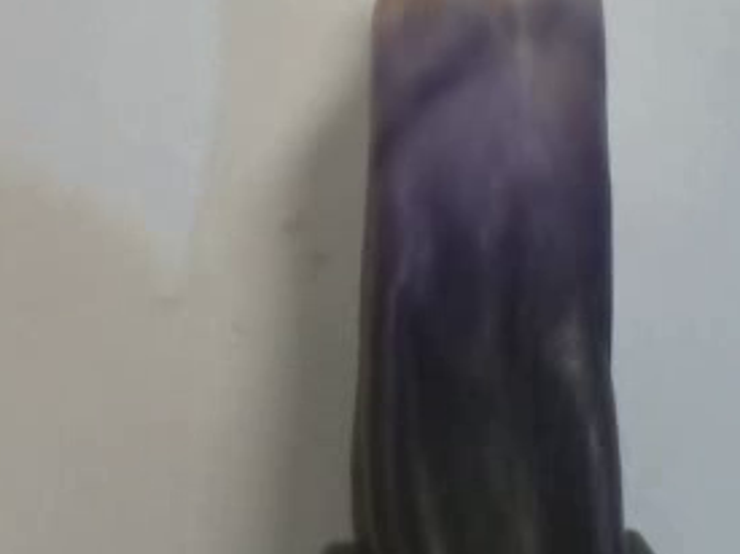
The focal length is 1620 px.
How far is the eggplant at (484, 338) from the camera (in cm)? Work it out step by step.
Physical size ≈ 2.6 cm
Edge pixels: (361, 348), (608, 329)
Size in pixels = √((608 - 361)² + (348 - 329)²) = 248 px
Distance = focal length · physical size / size in pixels = 1620 · 2.6 / 248 = 17.0 cm
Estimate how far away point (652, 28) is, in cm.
25.2
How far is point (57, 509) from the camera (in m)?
0.235
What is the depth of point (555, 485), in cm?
16.2
